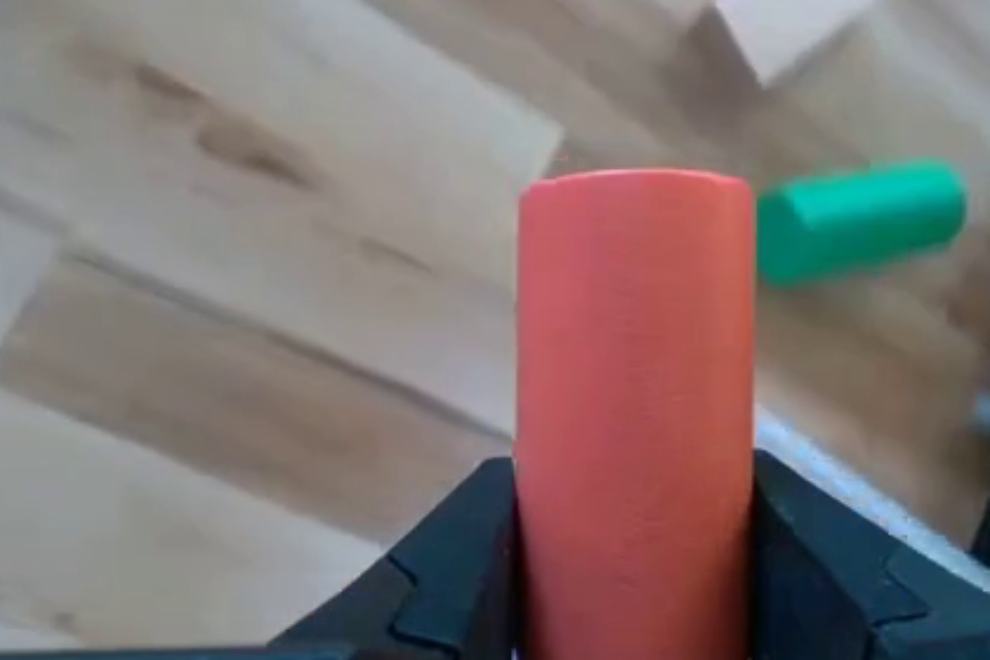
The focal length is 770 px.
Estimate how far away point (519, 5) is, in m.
0.229
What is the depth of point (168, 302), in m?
0.200
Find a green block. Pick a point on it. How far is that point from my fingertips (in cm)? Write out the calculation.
Where the fingertips would meet: at (622, 488), depth ≈ 10.9 cm
Green block: at (847, 222), depth ≈ 23.6 cm
Forward = object depth - fingertip depth = 23.6 - 10.9 = 12.7 cm
Right of the fingertips ≈ 8.1 cm
Down from the fingertips ≈ -6.0 cm
Total distance = √(forward² + right² + down²) = √(12.7² + 8.1² + (-6.0)²) = 16.2 cm
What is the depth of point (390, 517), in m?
0.220
